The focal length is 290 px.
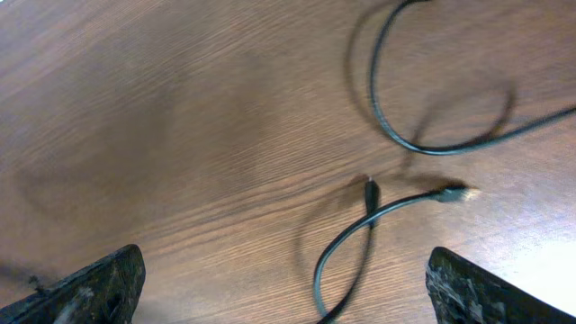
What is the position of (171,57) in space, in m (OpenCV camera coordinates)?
(-0.128, -0.116, 0.327)

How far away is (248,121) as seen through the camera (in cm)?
29.3

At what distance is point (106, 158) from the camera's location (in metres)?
0.339

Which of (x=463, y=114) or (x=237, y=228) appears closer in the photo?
(x=463, y=114)

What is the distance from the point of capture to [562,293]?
0.213m

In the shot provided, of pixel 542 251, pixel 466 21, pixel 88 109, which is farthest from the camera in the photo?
pixel 88 109

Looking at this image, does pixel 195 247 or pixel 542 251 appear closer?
pixel 542 251

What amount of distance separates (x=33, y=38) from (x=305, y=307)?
1.586 feet

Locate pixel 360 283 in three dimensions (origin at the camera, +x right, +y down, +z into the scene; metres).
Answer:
(0.064, 0.105, 0.251)

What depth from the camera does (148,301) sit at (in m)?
0.305

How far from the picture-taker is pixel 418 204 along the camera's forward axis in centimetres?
24.4

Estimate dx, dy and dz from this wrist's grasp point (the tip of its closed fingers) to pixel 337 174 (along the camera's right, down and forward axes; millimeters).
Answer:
(47, -23, 170)

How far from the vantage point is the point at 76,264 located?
0.336 m

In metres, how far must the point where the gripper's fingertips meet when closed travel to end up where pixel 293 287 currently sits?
0.189

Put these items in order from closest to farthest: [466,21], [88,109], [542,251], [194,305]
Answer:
[542,251], [466,21], [194,305], [88,109]

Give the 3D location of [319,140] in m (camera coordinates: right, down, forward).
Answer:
(0.031, -0.018, 0.272)

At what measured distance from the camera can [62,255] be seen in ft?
1.126

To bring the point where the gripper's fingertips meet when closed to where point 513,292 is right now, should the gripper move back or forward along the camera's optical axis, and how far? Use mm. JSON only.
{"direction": "back", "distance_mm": 30}

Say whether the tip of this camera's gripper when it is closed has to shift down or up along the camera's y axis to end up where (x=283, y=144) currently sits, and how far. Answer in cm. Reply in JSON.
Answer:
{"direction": "up", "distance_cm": 5.0}

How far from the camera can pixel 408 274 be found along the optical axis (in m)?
0.241

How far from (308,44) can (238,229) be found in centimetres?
19.2

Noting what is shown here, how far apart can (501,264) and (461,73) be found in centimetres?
15.6

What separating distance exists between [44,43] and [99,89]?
122mm

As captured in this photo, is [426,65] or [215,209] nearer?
[426,65]

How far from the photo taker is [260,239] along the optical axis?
0.914 feet

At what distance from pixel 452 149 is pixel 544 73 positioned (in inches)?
3.54
